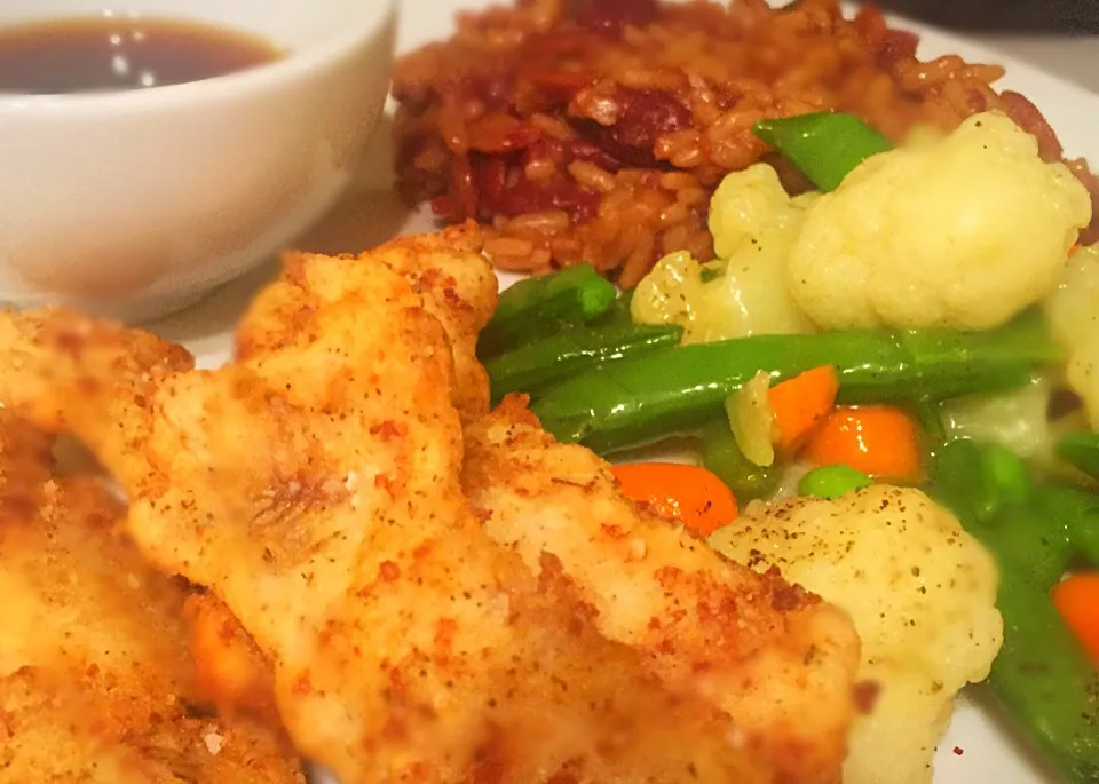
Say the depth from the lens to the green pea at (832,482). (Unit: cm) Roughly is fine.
It's roughly 20 cm from the lens.
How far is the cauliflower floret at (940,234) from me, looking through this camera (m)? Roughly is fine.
The depth is 0.20 m.
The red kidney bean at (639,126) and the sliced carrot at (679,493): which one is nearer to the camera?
Looks like the sliced carrot.
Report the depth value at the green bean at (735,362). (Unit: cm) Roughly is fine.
It's roughly 21 cm from the lens.
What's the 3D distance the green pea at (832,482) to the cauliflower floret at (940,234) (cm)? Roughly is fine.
3 cm or so.
